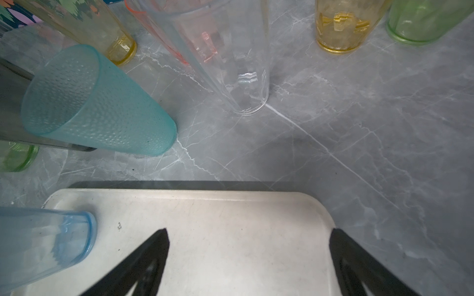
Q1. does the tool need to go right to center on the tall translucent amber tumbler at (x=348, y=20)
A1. Yes

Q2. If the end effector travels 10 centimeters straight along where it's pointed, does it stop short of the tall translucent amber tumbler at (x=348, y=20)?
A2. Yes

